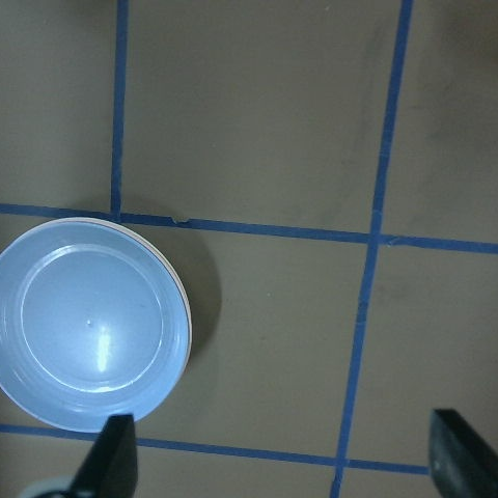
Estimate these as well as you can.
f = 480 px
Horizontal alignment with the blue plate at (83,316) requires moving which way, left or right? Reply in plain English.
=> The blue plate lies to the gripper's left.
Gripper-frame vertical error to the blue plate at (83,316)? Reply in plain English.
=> Go 4.6 cm down.
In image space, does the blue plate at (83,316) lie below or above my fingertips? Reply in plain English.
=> The blue plate at (83,316) appears above the fingertips in the picture.
